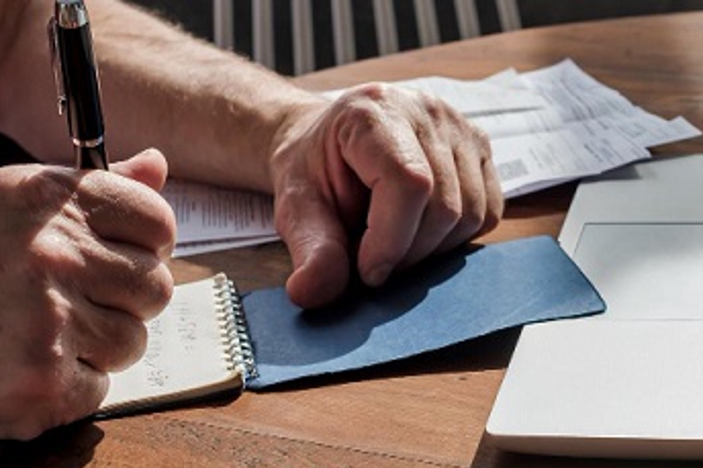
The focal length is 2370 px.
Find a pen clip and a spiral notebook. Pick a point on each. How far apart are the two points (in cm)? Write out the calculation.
Pen clip: pixel (56, 66), depth ≈ 75.6 cm
Spiral notebook: pixel (348, 328), depth ≈ 82.4 cm
Difference across the image ≈ 12.2 cm
Depth difference = 82.4 − 75.6 = 6.8 cm
Total distance = √(difference across the image² + depth difference²) = √(12.2² + 6.8²) = 14.0 cm
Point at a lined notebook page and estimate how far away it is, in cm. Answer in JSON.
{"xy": [182, 352], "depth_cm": 80.8}
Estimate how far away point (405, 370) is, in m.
0.79
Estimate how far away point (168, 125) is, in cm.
100.3
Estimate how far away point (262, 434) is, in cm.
75.7
